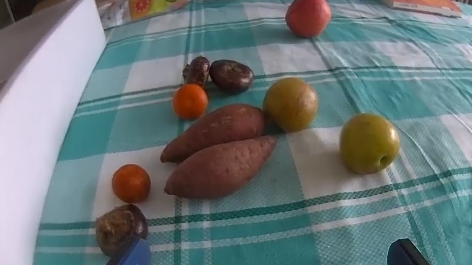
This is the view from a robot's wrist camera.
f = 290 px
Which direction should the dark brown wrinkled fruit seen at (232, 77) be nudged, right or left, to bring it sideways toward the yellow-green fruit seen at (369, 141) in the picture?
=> Right.
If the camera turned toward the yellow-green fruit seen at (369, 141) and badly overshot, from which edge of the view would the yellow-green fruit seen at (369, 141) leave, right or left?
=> Left.
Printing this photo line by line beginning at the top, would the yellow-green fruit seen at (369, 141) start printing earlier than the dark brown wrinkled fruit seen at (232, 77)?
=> No.
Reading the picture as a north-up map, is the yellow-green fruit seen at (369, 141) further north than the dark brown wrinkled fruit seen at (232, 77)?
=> No.
